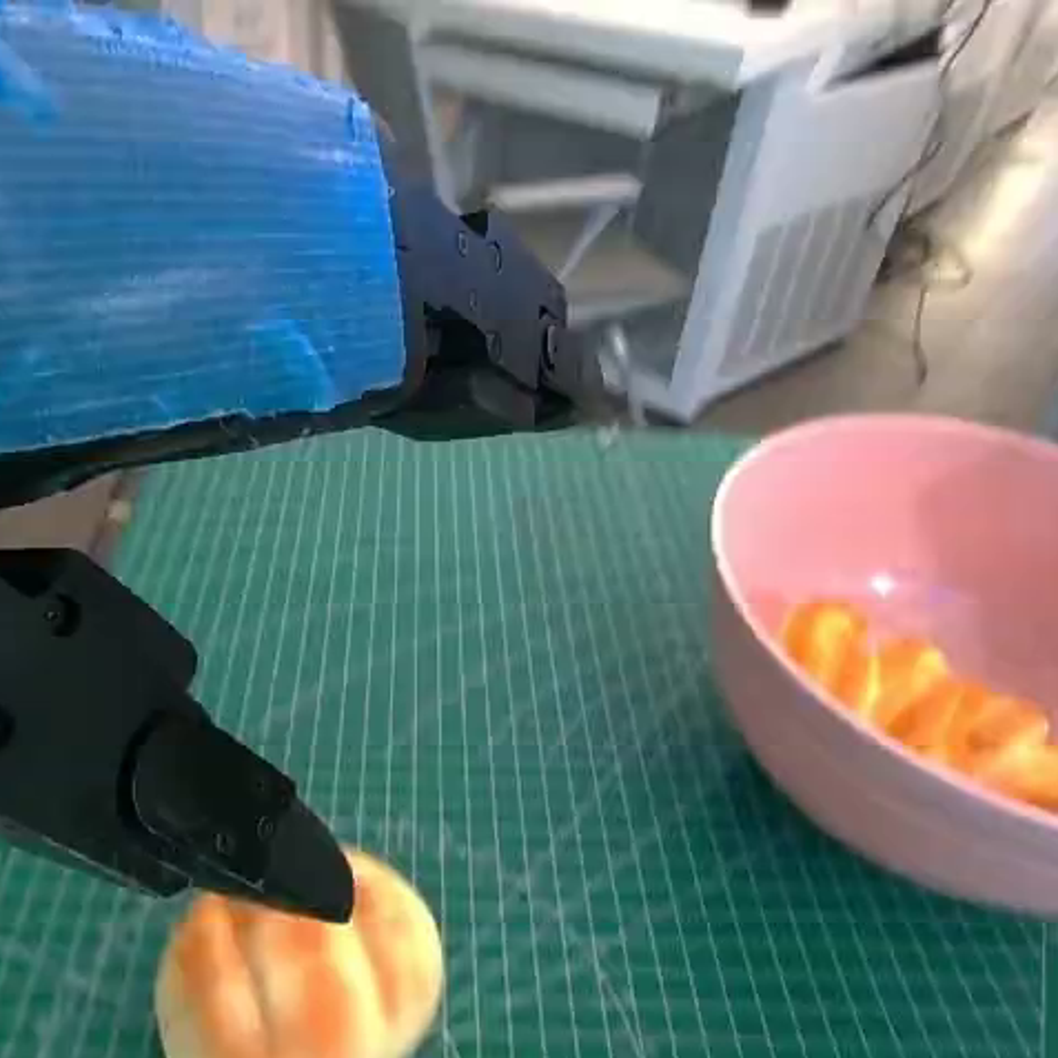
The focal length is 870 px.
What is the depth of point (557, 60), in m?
1.281
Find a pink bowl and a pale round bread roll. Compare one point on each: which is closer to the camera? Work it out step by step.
Pink bowl: pixel (970, 533), depth ≈ 35.2 cm
Pale round bread roll: pixel (260, 985), depth ≈ 21.4 cm
Compare the depths: 21.4 < 35.2
Closer: pale round bread roll
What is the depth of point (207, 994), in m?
0.213
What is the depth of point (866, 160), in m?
1.574
